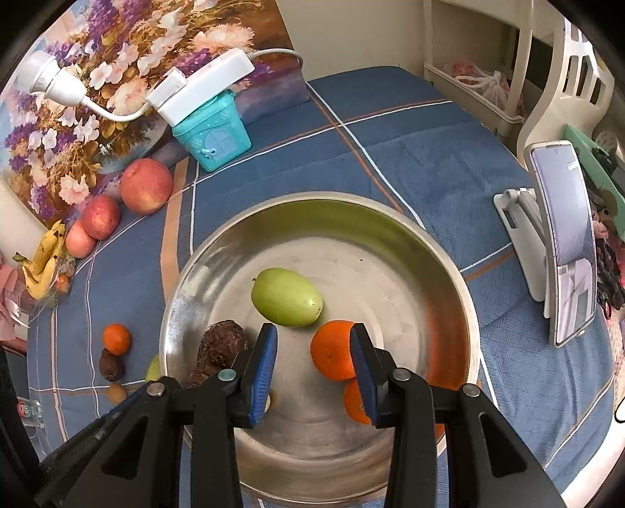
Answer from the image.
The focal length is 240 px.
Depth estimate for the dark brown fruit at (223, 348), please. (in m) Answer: Around 0.155 meters.
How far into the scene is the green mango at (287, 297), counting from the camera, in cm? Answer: 15.1 centimeters or so.
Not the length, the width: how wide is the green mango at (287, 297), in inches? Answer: Probably around 2.0 inches.
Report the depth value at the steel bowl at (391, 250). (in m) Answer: The depth is 0.171 meters.
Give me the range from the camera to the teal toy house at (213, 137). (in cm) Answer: 23.2 centimeters.
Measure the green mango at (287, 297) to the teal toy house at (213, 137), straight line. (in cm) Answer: I get 21.4 centimeters.
